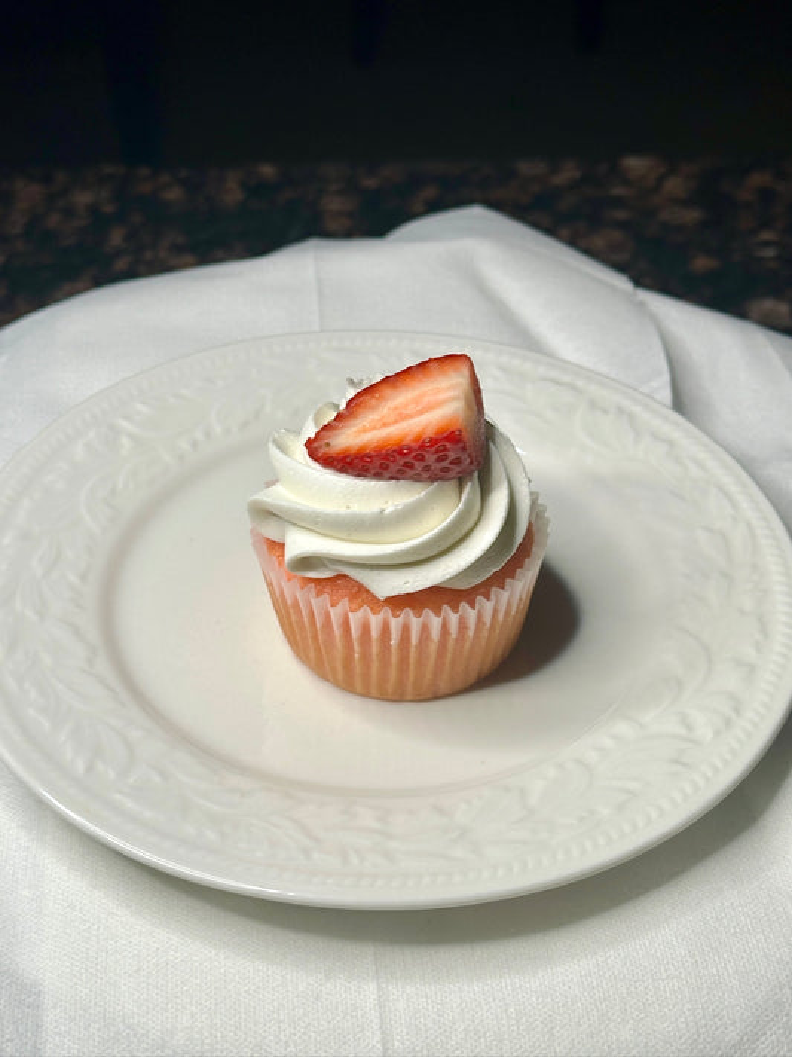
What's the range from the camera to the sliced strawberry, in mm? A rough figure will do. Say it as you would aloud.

Four hundred thirty-six millimetres

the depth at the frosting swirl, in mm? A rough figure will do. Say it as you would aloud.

Four hundred thirty-seven millimetres

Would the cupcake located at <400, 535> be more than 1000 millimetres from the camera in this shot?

No

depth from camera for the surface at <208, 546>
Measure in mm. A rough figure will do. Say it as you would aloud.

Four hundred ninety-six millimetres

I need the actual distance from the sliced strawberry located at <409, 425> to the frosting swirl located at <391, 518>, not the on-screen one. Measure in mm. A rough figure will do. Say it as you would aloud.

Twenty-one millimetres

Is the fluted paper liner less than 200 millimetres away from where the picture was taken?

No

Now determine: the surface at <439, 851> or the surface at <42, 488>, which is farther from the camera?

The surface at <42, 488>

